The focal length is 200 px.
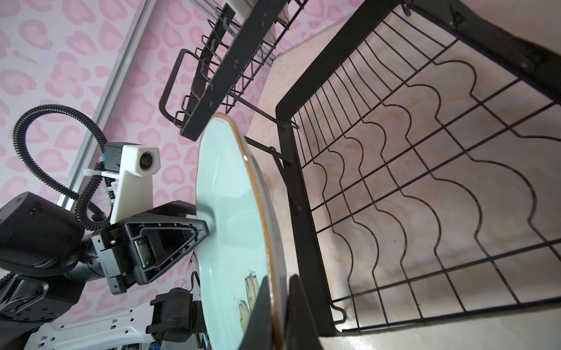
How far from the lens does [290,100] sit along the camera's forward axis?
0.435 meters

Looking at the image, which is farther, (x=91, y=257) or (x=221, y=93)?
(x=91, y=257)

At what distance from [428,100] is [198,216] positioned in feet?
1.068

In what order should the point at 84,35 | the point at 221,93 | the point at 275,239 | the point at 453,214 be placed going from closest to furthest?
the point at 275,239 → the point at 221,93 → the point at 453,214 → the point at 84,35

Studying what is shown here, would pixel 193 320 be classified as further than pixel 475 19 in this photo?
Yes

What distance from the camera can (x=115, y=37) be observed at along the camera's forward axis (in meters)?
0.548

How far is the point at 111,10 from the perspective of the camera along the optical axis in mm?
534

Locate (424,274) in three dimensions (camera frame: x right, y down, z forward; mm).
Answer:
(161, 102, 216)

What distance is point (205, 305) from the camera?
207mm

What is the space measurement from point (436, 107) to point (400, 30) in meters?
0.172

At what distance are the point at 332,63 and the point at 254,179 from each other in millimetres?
393

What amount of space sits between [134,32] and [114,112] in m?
0.215

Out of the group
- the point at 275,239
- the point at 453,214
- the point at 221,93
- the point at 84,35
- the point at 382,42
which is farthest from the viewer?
the point at 84,35

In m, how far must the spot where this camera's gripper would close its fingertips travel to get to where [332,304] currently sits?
0.227

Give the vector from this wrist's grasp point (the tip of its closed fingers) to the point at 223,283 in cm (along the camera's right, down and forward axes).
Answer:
(-5.1, 4.4, 8.9)

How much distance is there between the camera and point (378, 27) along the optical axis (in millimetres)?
375

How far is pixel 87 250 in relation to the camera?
223 mm

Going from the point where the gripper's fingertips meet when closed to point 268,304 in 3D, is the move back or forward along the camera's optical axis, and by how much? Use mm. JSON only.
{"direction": "back", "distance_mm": 21}

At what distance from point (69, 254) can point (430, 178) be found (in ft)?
1.393

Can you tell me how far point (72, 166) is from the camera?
1.725 feet

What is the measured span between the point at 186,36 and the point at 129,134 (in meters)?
0.349

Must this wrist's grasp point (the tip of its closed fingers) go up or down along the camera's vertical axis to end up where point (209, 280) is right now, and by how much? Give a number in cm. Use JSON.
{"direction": "down", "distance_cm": 5.2}

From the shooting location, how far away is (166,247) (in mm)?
210

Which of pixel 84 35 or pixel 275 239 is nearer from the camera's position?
pixel 275 239

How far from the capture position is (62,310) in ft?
0.791

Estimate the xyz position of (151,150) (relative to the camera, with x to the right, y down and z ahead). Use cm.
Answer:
(-15.0, -2.8, 23.0)

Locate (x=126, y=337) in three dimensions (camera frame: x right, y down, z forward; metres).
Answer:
(-0.287, 0.284, 0.368)
